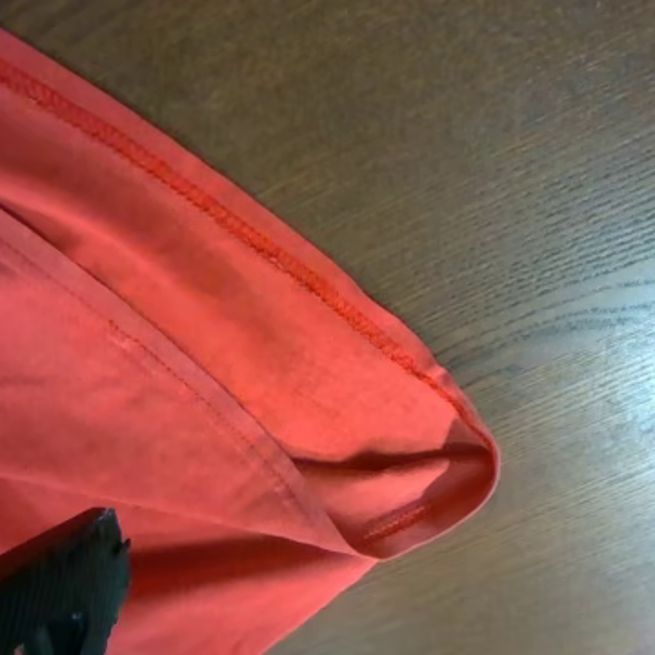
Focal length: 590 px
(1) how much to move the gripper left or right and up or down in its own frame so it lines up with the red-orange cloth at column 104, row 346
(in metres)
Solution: Left by 0.112 m / down by 0.028 m.
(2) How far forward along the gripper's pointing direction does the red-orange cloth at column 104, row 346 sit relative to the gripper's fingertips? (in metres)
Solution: 0.125 m.
